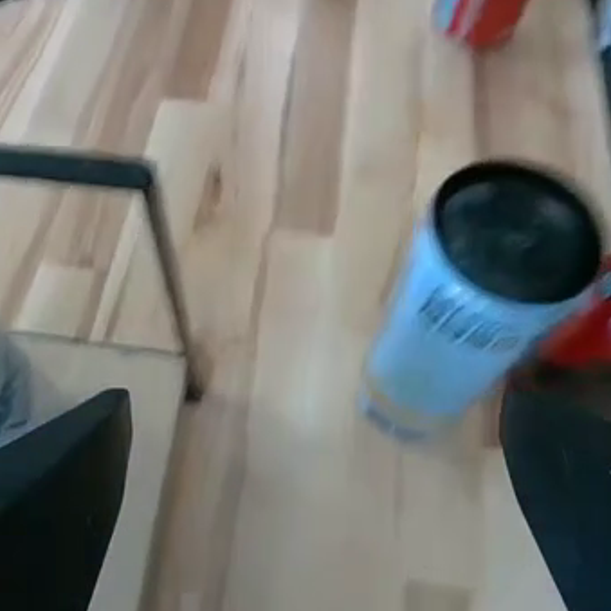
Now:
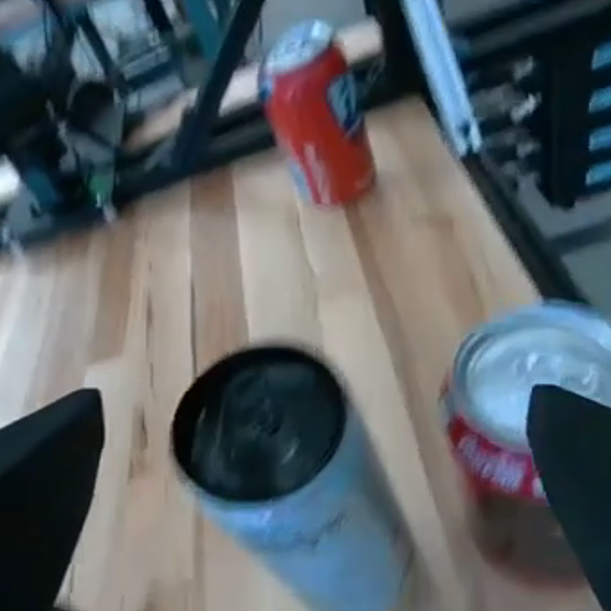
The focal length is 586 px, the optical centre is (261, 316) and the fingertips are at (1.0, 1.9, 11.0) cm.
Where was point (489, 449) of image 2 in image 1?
out of view
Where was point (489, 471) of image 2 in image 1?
out of view
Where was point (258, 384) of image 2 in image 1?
[530, 204]
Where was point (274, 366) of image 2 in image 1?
[553, 200]
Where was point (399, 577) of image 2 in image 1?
[469, 401]
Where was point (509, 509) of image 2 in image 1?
[609, 376]
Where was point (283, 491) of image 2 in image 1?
[505, 295]
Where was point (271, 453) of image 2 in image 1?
[509, 262]
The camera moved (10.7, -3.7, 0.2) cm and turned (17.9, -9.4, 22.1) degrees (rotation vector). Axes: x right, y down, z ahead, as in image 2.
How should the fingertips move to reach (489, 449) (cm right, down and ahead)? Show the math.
Same point in image 1: out of view, so can't triangulate
Estimated depth: about 18.4 cm
Right of the camera = (x - centre x) * depth / focal length = (489 - 261) * 18.4 / 586 = 7.2 cm
Down from the camera = (y - centre y) * depth / focal length = (449 - 316) * 18.4 / 586 = 4.2 cm
From the fingertips = (right, down, depth) - fingertips = (7.2, 4.2, 18.4) - (1.0, 1.9, 11.0) = (6.2, 2.3, 7.4) cm
If I closed now, would that point be between the fingertips? no
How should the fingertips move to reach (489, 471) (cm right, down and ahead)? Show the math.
Same point in image 1: out of view, so can't triangulate
Estimated depth: about 18.7 cm
Right of the camera = (x - centre x) * depth / focal length = (489 - 261) * 18.7 / 586 = 7.3 cm
Down from the camera = (y - centre y) * depth / focal length = (471 - 316) * 18.7 / 586 = 4.9 cm
From the fingertips = (right, down, depth) - fingertips = (7.3, 4.9, 18.7) - (1.0, 1.9, 11.0) = (6.3, 3.0, 7.7) cm
If I closed now, would that point be between the fingertips? no
